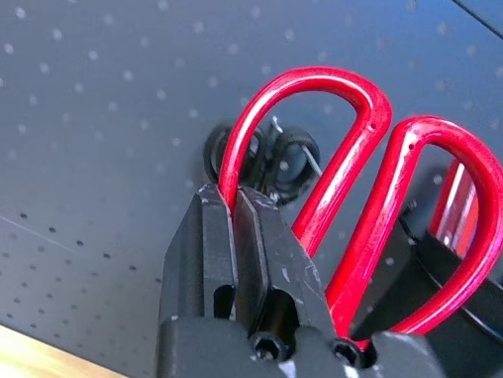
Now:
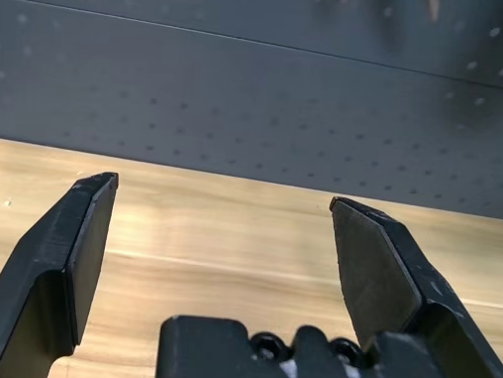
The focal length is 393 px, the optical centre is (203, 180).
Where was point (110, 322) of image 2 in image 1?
out of view
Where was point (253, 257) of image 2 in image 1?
out of view
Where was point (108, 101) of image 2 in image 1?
[12, 287]
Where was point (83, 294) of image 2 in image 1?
on the gripper
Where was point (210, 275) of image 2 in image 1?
out of view
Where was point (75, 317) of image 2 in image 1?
on the gripper
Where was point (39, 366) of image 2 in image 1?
on the gripper
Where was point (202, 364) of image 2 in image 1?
on the gripper
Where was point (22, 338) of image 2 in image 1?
on the gripper
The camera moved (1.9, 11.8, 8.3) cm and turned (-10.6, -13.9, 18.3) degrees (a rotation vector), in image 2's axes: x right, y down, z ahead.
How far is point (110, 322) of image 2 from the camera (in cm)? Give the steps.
Same point in image 1: out of view, so can't triangulate
Depth ~ 22.5 cm
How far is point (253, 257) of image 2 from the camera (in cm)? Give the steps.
Same point in image 1: out of view, so can't triangulate
Depth ~ 26.8 cm
